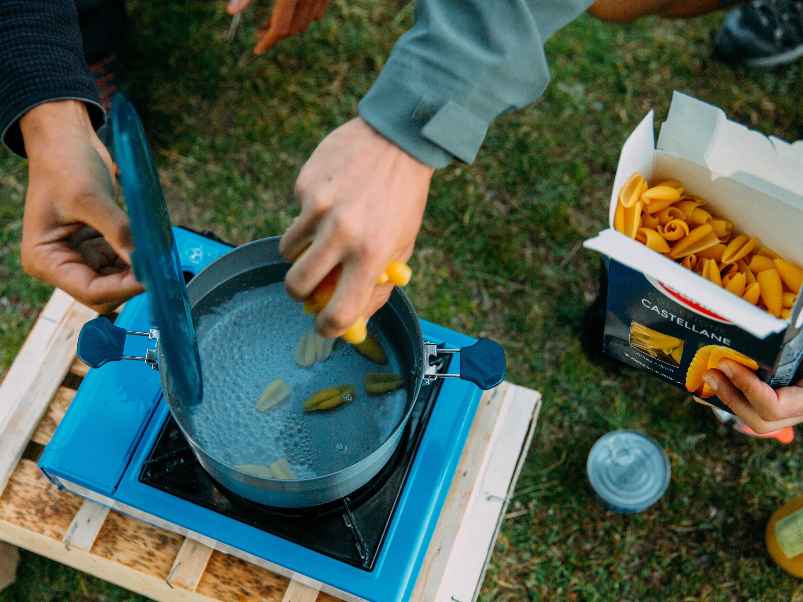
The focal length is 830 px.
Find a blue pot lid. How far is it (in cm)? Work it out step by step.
Pixel: (157, 258)
Edge pixels: (117, 94), (191, 404)
Apparent size = sqrt((191 - 117)^2 + (404 - 94)^2) = 319 px
True size: about 18.8 cm
Distance = focal length * true size / apparent size = 830 * 18.8 / 319 = 48.9 cm
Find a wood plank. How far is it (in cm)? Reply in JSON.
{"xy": [28, 411], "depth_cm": 78.1}
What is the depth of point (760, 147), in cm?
57.5
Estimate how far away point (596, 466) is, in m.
0.902
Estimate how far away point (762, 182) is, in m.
0.588
